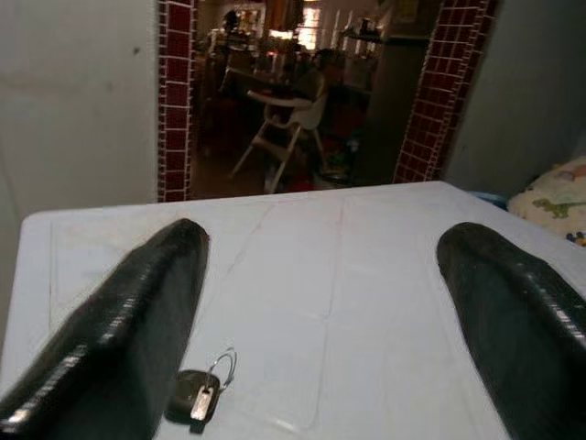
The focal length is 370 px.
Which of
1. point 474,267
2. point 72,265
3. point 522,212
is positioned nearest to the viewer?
point 474,267

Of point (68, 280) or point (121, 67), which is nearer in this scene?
point (68, 280)

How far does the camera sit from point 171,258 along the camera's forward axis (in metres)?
0.078

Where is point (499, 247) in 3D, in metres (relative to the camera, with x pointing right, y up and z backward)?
(0.046, -0.007, -0.082)

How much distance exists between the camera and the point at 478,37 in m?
1.117

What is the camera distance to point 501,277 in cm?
7.5

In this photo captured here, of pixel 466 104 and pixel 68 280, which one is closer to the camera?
pixel 68 280

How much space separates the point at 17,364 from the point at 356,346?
258 mm

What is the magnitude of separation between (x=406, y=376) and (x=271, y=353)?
0.113m

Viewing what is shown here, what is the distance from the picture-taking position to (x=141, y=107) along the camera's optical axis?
0.820 meters

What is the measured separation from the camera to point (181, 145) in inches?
33.80

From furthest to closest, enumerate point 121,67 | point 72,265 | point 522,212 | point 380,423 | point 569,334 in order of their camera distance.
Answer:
point 522,212
point 121,67
point 72,265
point 380,423
point 569,334

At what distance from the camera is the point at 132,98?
80.7 cm

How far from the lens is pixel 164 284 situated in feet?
0.232

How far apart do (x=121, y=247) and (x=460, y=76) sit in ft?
3.709

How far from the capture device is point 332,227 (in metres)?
0.543

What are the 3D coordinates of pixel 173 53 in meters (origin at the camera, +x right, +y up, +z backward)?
(-0.252, 0.339, -0.781)

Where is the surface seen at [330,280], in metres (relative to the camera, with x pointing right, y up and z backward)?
(0.043, -0.074, -0.414)

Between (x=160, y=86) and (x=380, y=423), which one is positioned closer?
(x=380, y=423)

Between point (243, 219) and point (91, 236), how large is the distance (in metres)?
0.190

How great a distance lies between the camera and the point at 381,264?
46.6cm

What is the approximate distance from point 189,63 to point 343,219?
19.76 inches

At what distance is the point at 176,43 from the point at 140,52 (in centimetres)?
7.9
